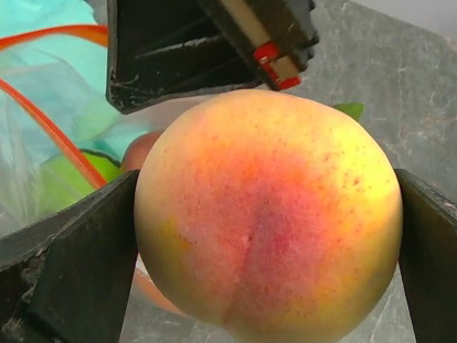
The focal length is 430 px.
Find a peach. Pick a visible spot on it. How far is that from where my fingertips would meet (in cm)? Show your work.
Where the fingertips would meet: pixel (267, 179), depth ≈ 14.9 cm
Peach: pixel (268, 201), depth ≈ 10.7 cm
Forward = object depth - fingertip depth = 10.7 - 14.9 = -4.2 cm
Right of the fingertips ≈ 0.1 cm
Down from the fingertips ≈ 0.0 cm
Total distance = sqrt(forward^2 + right^2 + down^2) = sqrt((-4.2)^2 + 0.1^2 + 0.0^2) = 4.2 cm
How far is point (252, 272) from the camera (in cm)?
10.4
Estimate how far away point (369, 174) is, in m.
0.11
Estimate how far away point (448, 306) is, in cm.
9.9
